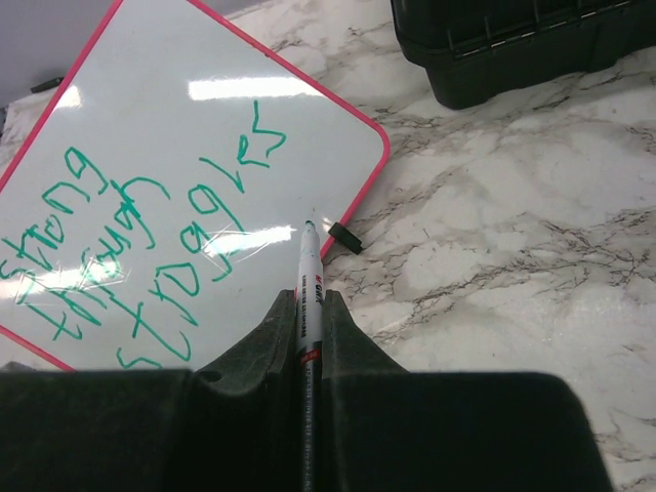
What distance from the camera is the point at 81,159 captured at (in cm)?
35.9

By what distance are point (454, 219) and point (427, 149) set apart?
78 mm

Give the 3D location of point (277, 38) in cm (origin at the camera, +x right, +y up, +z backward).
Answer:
(-6.8, 26.5, -50.6)

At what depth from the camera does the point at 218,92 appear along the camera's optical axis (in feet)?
1.19

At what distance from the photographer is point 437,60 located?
0.30 metres

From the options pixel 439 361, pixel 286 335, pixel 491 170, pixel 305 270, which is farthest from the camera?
pixel 491 170

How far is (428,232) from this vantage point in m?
0.37

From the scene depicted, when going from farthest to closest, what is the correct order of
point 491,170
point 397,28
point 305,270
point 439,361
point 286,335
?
point 491,170 > point 439,361 > point 397,28 > point 305,270 > point 286,335

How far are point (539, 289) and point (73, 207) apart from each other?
41.1 cm

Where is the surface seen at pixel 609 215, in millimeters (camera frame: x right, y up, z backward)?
(225, 26, -321)

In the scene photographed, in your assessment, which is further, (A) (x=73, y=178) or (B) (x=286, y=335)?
(A) (x=73, y=178)

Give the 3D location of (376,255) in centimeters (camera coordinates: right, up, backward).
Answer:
(4.4, -0.7, -38.6)

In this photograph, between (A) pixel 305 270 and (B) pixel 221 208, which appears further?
(B) pixel 221 208

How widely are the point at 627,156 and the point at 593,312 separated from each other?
13.2cm

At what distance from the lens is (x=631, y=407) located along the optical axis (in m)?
0.29

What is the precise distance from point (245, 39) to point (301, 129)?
0.10 metres

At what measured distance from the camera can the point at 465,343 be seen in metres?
0.34

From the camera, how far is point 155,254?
36.7 centimetres

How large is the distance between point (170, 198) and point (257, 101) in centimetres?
11.8

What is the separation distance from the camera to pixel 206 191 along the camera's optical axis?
367mm

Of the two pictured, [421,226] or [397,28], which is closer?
[397,28]

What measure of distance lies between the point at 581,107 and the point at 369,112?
19.7 cm

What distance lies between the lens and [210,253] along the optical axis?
1.215 feet
